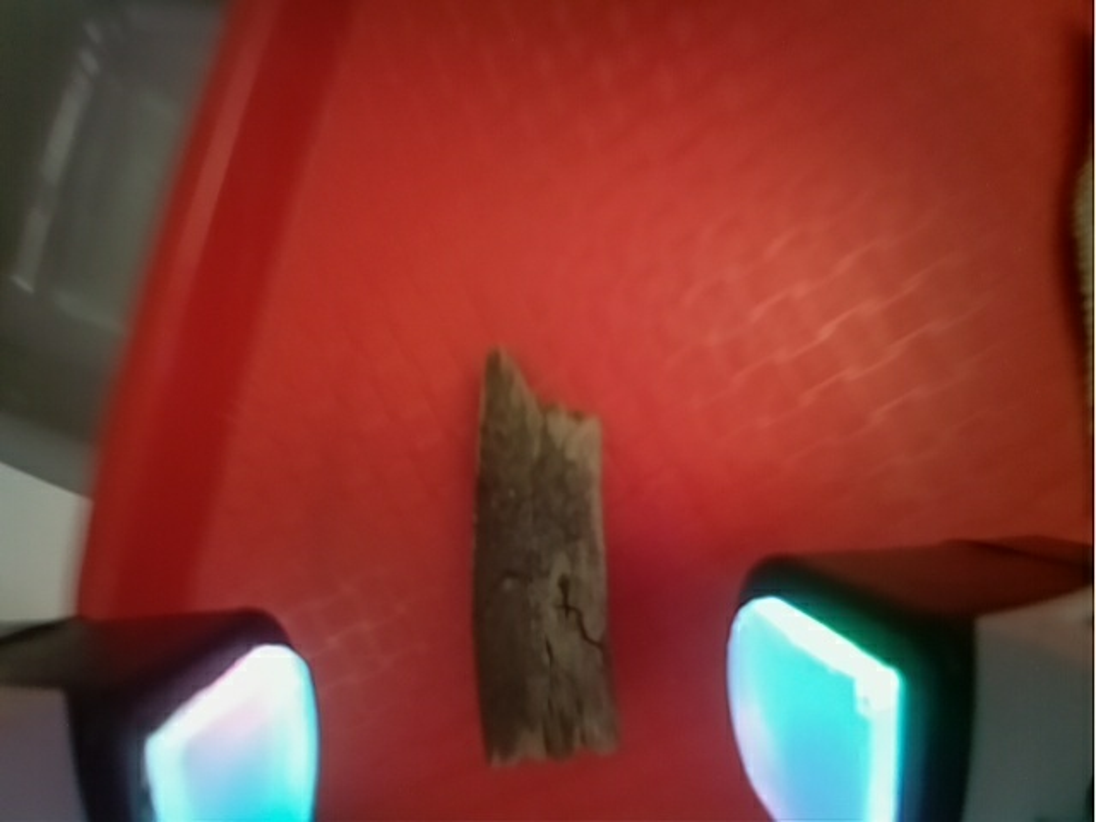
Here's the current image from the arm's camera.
1. What's the actual width across the wood chip (m)? Number only.
0.023
2. I need the length of the wood chip. Report lengths in m. Number only.
0.062
3. Give me the depth of the wood chip. Report lengths in m. Number only.
0.093
4. In three-dimensional space, how far apart are the wood chip at (543, 584) and the red tray at (771, 259) (m)? Number only.
0.071
